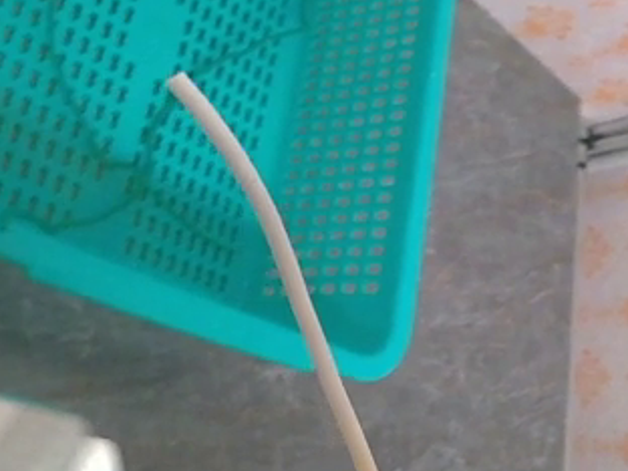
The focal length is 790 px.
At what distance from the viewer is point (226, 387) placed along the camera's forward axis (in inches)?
17.98

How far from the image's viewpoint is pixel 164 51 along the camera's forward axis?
454 millimetres

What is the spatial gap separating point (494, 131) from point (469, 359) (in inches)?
8.10

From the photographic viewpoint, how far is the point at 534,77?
75.7 centimetres

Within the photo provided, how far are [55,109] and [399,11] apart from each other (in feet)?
0.70

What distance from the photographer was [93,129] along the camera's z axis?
41.7cm

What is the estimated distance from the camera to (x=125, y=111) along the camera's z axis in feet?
1.42

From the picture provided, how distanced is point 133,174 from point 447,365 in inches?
11.61

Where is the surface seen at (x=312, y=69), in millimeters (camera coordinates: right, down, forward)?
(0, -107, 513)

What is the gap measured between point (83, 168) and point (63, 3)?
8.5cm

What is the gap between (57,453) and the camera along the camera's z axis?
0.18 metres

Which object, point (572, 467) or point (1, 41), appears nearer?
point (1, 41)

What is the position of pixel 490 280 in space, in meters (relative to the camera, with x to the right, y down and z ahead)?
(0.149, 0.038, 0.659)

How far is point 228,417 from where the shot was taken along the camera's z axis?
455mm

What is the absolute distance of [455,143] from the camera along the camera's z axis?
0.65m

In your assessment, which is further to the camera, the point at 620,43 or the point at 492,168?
the point at 620,43

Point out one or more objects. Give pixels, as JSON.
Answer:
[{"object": "whitish cable", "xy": [292, 268]}]

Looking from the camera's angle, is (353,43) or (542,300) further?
(542,300)
